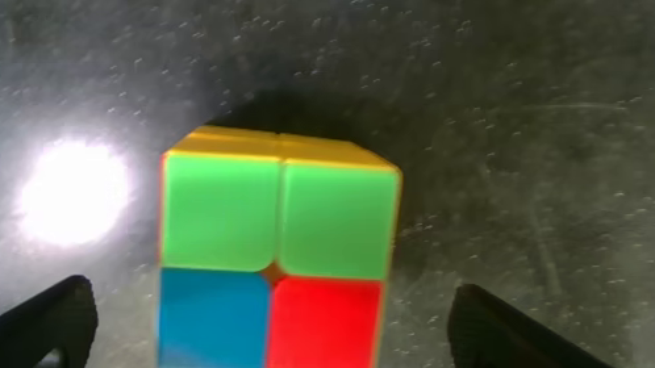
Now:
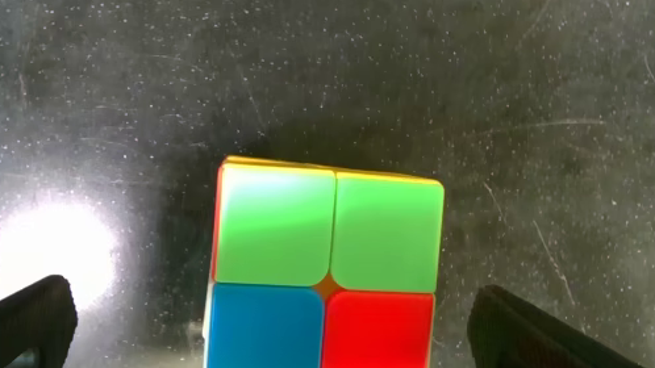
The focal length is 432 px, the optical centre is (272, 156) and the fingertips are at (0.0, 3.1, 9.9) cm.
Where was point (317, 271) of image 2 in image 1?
[263, 257]
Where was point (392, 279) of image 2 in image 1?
[346, 266]
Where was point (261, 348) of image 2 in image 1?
[203, 328]
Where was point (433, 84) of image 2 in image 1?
[439, 55]
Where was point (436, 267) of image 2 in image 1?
[387, 255]
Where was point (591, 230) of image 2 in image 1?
[588, 220]
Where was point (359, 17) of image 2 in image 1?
out of view
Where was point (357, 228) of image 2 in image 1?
[305, 215]
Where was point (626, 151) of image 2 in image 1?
[643, 141]
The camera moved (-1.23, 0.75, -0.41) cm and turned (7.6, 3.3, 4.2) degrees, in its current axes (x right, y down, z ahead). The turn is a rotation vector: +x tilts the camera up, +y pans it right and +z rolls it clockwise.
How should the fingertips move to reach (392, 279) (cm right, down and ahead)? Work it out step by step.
Match in image 1: (346, 266)
Lens distortion: small
Corrected for the turn = (346, 266) rotated by (-7.6, -3.3, -4.2) degrees = (333, 323)
Parallax in x = 333 − 392 = -59 px
Pixels from centre = 333 − 272 = 61 px
Depth = (focal length × move right − pixels from centre × move ahead) ÷ parallax = (432 × (-1.23) − 61 × (-0.41)) ÷ (-59) = (-531.36 − (-25.01)) ÷ (-59) = -506.35 ÷ (-59) = 8.6 cm
Right of the camera = (x − centre x) × depth ÷ focal length = (392 − 272) × 8.6 ÷ 432 = 2.4 cm
Down from the camera = (y − centre y) × depth ÷ focal length = (279 − 156) × 8.6 ÷ 432 = 2.4 cm
From the fingertips = (right, down, depth) − fingertips = (2.4, 2.4, 8.6) − (0.0, 3.1, 9.9) = (2.4, -0.7, -1.3) cm
Would the fingertips close on that exact spot? maybe
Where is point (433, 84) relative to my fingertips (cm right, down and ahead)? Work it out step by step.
Match in image 1: (439, 55)
Lens distortion: small
Corrected for the turn = (439, 55) rotated by (-7.6, -3.3, -4.2) degrees = (402, 105)
Parallax in x = 402 − 433 = -31 px
Pixels from centre = 402 − 272 = 130 px
Depth = (focal length × move right − pixels from centre × move ahead) ÷ parallax = (432 × (-1.23) − 130 × (-0.41)) ÷ (-31) = (-531.36 − (-53.3)) ÷ (-31) = -478.06 ÷ (-31) = 15.4 cm
Right of the camera = (x − centre x) × depth ÷ focal length = (433 − 272) × 15.4 ÷ 432 = 5.7 cm
Down from the camera = (y − centre y) × depth ÷ focal length = (84 − 156) × 15.4 ÷ 432 = -2.6 cm
From the fingertips = (right, down, depth) − fingertips = (5.7, -2.6, 15.4) − (0.0, 3.1, 9.9) = (5.7, -5.7, 5.5) cm
Would the fingertips close on that exact spot? no
